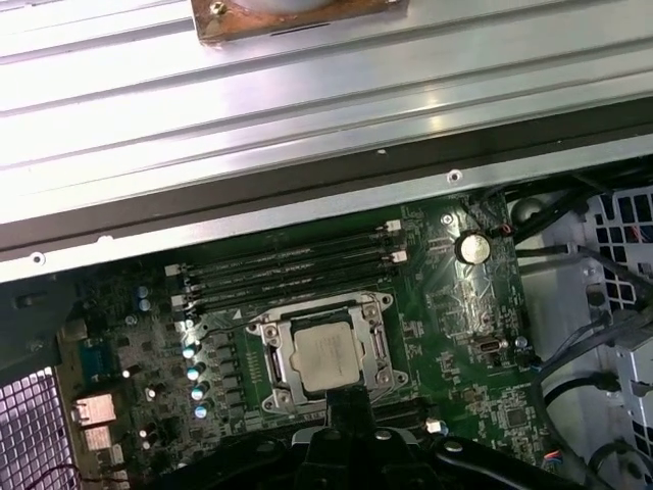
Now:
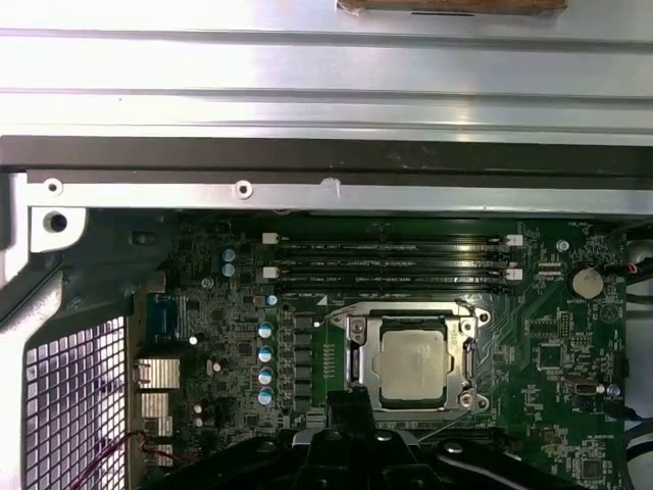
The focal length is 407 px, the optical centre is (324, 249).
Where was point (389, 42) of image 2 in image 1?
[256, 66]
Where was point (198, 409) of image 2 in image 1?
[143, 434]
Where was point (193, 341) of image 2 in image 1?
[126, 374]
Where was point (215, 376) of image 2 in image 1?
[156, 400]
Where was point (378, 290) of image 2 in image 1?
[284, 295]
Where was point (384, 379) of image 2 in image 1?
[304, 374]
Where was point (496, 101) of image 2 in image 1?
[366, 98]
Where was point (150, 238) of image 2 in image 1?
[37, 298]
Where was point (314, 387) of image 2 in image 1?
[246, 393]
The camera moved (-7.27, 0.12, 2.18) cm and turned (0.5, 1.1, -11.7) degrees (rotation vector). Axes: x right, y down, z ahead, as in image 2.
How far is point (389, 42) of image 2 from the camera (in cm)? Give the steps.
In image 1: (256, 66)
Lens distortion: small
With the camera's turn undone = (256, 66) rotated by (-0.5, -1.1, 11.7) degrees = (286, 59)
Disparity in x = 286 − 389 = -103 px
Pixels from centre = 286 − 324 = -38 px
Depth = (focal length × move right − pixels from centre × move ahead) ÷ disparity = (407 × (-7.27) − (-38) × 2.18) ÷ (-103) = (-2958.89 − (-82.84)) ÷ (-103) = -2876.05 ÷ (-103) = 27.9 cm
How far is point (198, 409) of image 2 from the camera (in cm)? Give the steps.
In image 1: (143, 434)
Lens distortion: small
With the camera's turn undone = (143, 434) rotated by (-0.5, -1.1, 11.7) degrees = (98, 398)
Disparity in x = 98 − 198 = -100 px
Pixels from centre = 98 − 324 = -226 px
Depth = (focal length × move right − pixels from centre × move ahead) ÷ disparity = (407 × (-7.27) − (-226) × 2.18) ÷ (-100) = (-2958.89 − (-492.68)) ÷ (-100) = -2466.21 ÷ (-100) = 24.7 cm
